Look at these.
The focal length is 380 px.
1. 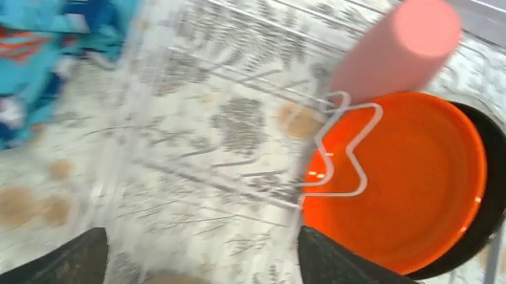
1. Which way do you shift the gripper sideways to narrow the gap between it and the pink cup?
Right
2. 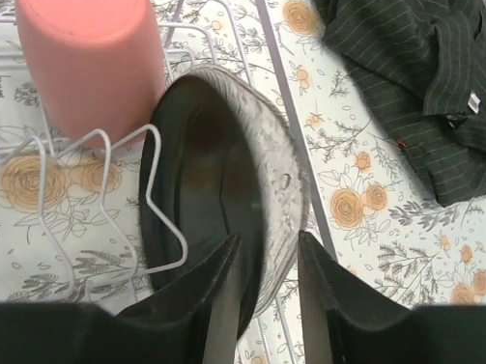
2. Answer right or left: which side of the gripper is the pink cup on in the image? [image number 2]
Left
